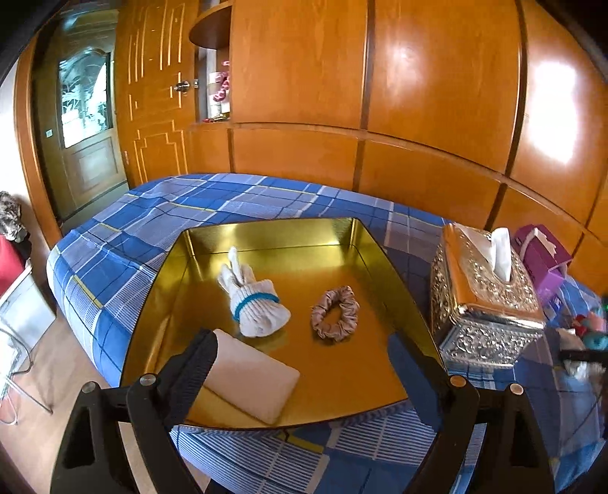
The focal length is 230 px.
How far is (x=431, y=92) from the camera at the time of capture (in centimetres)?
35.1

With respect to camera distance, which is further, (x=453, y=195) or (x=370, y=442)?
(x=453, y=195)

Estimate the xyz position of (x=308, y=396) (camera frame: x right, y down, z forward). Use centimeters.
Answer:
(0.6, 12.2, 19.3)

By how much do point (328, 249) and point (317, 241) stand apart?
22 mm

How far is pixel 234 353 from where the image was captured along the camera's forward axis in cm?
20.0

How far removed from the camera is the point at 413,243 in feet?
1.290

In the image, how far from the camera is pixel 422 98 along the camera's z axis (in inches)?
14.54

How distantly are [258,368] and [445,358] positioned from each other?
0.188m

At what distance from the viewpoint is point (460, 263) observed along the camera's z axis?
0.202 m

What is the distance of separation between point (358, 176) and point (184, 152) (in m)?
1.116

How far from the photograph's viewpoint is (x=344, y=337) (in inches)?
9.49

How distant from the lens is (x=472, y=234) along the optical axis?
190 millimetres

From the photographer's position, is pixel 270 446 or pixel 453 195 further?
pixel 453 195

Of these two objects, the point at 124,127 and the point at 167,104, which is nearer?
the point at 167,104

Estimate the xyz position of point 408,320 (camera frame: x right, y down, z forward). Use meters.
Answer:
(0.110, 0.058, 0.221)

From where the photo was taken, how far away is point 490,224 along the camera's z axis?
46.4cm

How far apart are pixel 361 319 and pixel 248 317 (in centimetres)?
13.2

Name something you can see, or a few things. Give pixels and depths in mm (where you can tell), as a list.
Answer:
- rolled white sock (257, 304): 224 mm
- folded cream cloth (253, 380): 183 mm
- beige scrunchie (335, 312): 269 mm
- gold tray (266, 238): 356 mm
- ornate silver tissue box (486, 300): 156 mm
- purple box (543, 255)
